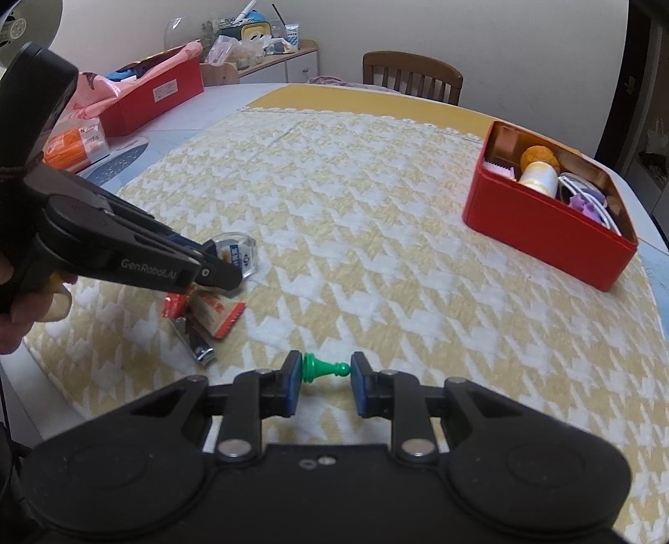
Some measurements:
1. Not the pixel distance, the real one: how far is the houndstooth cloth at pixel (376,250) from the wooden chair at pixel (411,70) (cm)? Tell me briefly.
I'd say 110.9 cm.
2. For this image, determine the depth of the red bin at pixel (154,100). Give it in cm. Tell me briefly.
Somewhere near 55.0 cm.
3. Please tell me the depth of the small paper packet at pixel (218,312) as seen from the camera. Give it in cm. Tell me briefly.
The camera is 21.1 cm from the small paper packet at pixel (218,312).
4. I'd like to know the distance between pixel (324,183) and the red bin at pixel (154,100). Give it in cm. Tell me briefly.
Estimated: 56.4 cm.
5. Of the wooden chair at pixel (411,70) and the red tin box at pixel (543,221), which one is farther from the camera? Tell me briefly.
That's the wooden chair.
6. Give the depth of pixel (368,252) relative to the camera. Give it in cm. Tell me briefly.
Somewhere near 25.6 cm.
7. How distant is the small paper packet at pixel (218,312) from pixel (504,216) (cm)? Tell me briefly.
About 25.5 cm.
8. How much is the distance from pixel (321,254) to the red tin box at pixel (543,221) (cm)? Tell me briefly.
20.1 cm
